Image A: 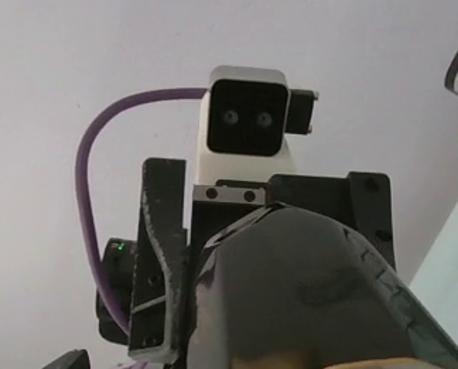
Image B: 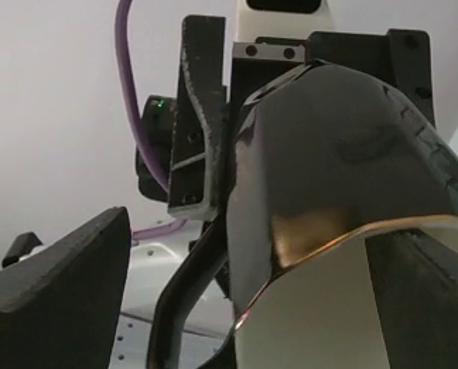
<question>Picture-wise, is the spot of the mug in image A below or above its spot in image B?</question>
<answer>below</answer>
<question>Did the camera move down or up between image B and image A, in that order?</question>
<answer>up</answer>
